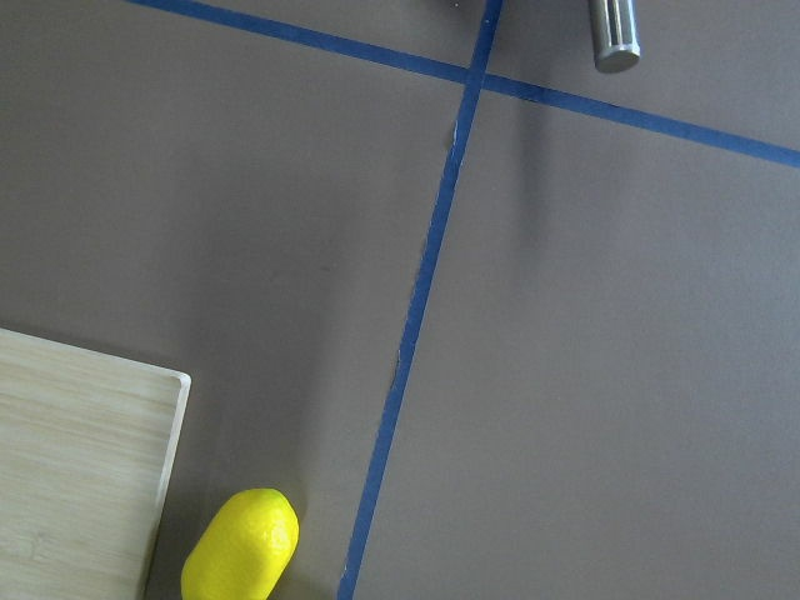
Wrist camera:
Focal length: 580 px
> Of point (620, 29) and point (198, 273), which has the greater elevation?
point (620, 29)
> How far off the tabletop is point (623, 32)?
about 119 mm
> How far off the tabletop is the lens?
about 376 mm
